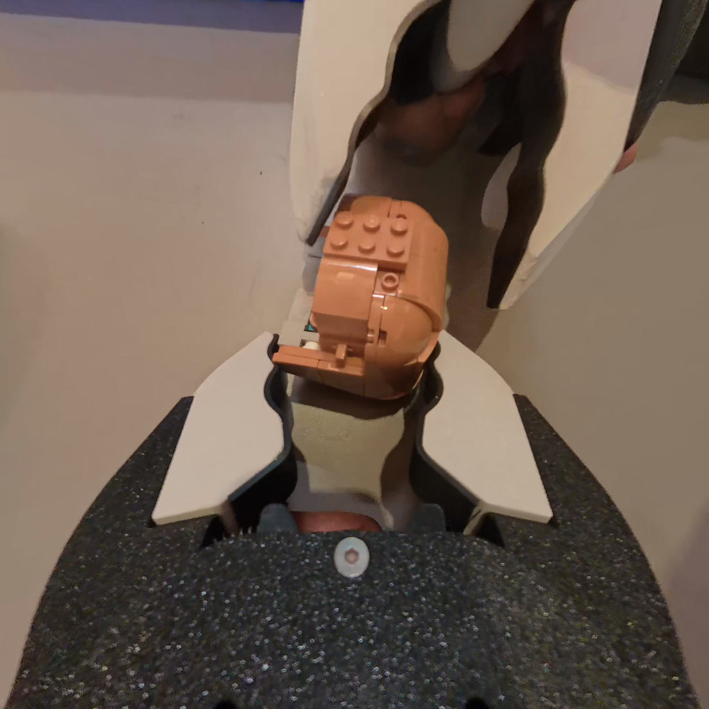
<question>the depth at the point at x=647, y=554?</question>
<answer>13.6 cm</answer>
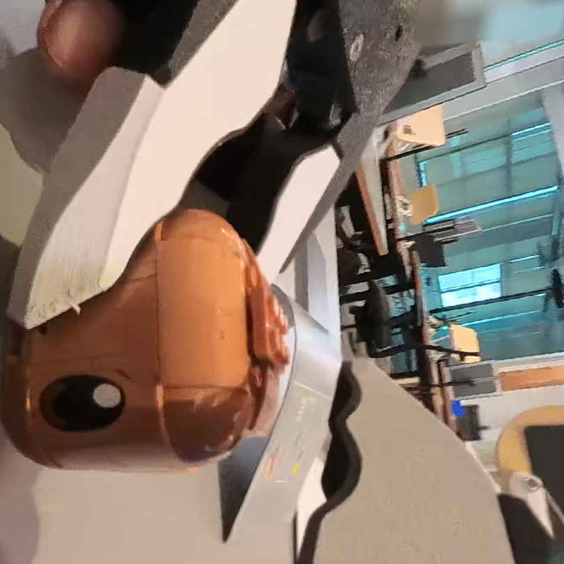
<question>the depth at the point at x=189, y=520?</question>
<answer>25.1 cm</answer>
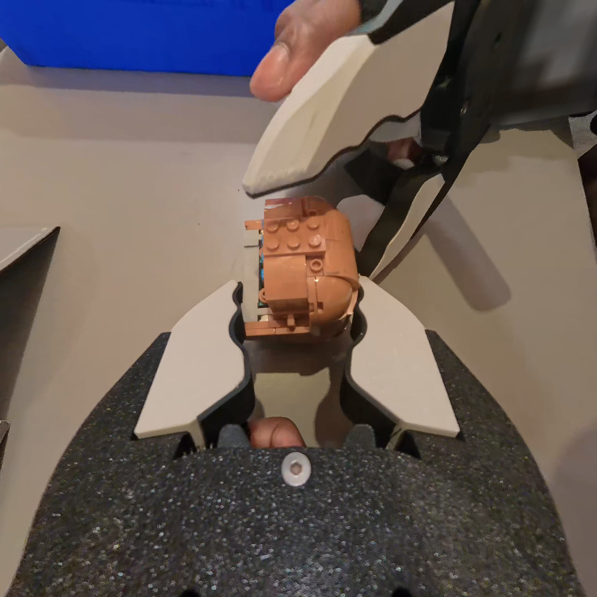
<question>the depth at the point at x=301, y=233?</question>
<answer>9.7 cm</answer>
